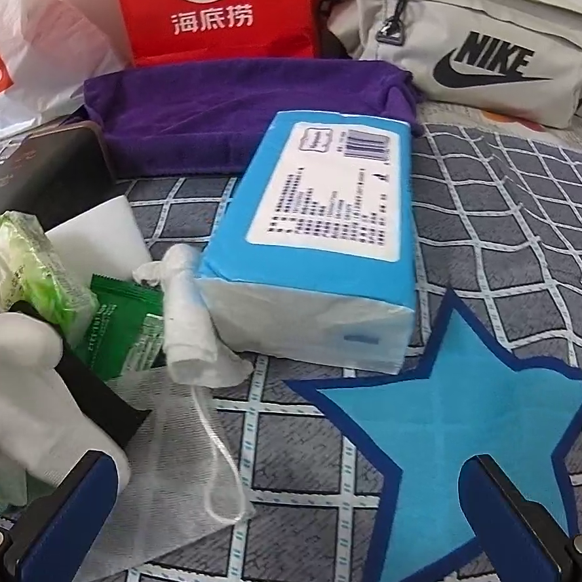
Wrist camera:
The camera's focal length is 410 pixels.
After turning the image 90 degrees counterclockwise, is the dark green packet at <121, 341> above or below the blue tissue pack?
below
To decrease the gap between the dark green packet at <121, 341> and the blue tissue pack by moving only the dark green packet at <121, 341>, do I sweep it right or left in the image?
right
